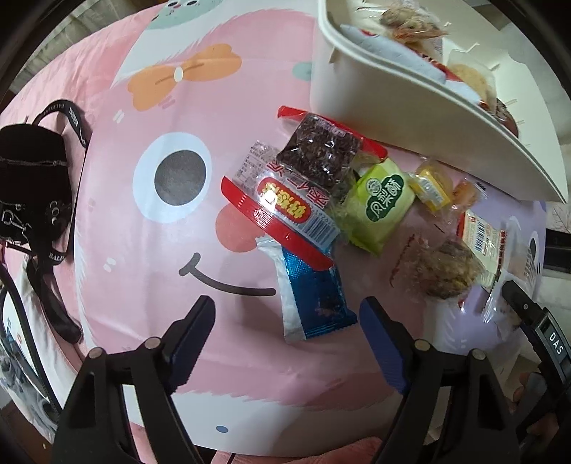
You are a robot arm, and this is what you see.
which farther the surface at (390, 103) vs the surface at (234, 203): The surface at (234, 203)
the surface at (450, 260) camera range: 12.6 cm
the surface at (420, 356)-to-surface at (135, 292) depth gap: 8.2 cm
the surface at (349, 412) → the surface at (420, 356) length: 15.9 cm
